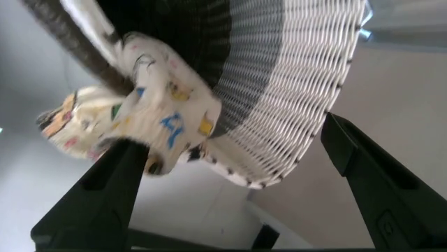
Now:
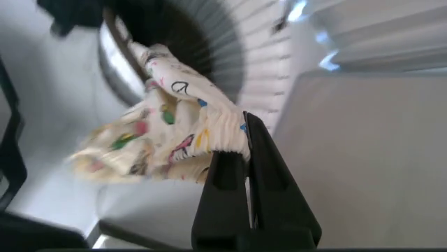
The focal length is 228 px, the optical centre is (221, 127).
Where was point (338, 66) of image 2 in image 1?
[370, 34]
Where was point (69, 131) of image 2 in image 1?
[34, 112]
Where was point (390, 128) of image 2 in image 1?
[441, 121]
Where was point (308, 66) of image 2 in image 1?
hidden
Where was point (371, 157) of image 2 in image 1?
[412, 156]
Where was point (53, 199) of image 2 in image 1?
[21, 196]
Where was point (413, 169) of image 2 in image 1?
out of view
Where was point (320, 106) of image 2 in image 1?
[350, 84]
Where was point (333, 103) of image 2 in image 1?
[367, 83]
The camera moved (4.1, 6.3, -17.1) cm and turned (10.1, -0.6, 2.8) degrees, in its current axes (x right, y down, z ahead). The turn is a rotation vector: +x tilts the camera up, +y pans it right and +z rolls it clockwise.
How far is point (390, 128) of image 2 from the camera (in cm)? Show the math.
Match in image 1: (441, 121)
Lens distortion: too large to triangulate
Depth ~ 81.9 cm
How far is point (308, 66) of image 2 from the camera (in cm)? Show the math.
Match in image 1: hidden, so can't triangulate
Depth ~ 127.5 cm
